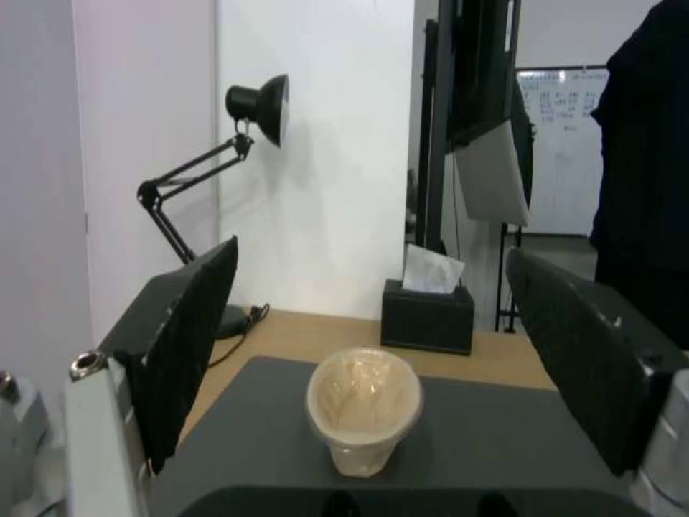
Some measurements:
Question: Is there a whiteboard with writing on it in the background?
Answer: Yes, there is.

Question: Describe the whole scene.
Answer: A pale round container with a thin plastic liner sits on a dark mat on a wooden table, between two black gripper fingers. Behind it are a black tissue box and a black jointed lamp against a white panel. Further back, there is a whiteboard and some dark clothing on the right.

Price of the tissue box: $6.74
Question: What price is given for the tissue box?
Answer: $6.74

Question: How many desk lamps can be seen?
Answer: One

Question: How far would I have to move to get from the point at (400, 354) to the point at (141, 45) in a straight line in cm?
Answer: I'd say 91.7 cm.

